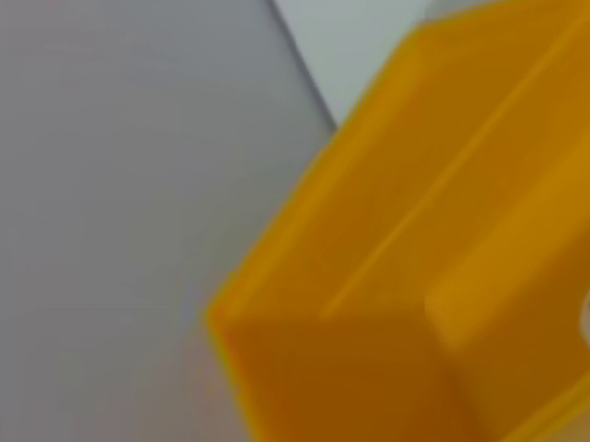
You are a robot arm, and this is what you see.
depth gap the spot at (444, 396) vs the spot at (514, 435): 6.9 in
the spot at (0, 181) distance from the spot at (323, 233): 5.7 in
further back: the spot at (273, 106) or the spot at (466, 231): the spot at (273, 106)
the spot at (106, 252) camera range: 20.3 in
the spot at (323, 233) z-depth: 18.5 in
